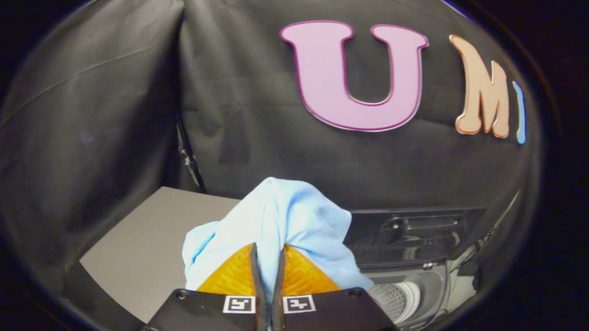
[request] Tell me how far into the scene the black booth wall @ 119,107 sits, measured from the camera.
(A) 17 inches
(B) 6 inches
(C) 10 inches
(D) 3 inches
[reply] (C)
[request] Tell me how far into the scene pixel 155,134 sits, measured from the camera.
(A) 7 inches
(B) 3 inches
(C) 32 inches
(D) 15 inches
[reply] (D)
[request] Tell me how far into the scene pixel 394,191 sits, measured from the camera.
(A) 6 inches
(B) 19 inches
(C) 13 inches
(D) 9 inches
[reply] (B)
